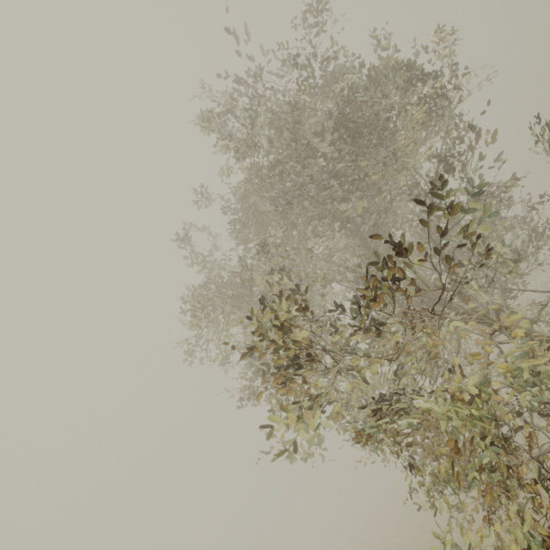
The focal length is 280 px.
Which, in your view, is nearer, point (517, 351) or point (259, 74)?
point (517, 351)

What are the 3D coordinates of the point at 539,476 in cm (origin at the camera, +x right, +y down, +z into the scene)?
(243, 185, 253)

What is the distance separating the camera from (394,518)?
2791 cm

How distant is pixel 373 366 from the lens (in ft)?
9.98

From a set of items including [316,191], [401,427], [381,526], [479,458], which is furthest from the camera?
[381,526]

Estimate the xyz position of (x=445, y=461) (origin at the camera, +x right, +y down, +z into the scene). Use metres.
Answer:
(1.67, 1.82, 2.69)

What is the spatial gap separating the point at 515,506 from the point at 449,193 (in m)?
18.4

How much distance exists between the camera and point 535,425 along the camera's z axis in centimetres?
575

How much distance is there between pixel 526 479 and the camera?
588 cm

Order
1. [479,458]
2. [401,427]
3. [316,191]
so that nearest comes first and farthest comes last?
[401,427]
[479,458]
[316,191]

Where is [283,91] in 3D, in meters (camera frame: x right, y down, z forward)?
(0.18, -4.16, 6.23)

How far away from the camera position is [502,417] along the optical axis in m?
3.41

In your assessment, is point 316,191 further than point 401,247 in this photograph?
Yes

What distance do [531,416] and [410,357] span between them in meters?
2.36

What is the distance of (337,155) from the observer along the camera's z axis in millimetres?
5648

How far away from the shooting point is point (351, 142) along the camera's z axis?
5.82 metres

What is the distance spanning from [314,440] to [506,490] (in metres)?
2.96

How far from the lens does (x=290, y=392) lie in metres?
3.02

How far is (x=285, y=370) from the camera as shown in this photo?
3.19 metres

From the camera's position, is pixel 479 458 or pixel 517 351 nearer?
pixel 479 458

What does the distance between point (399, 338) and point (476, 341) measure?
74 cm
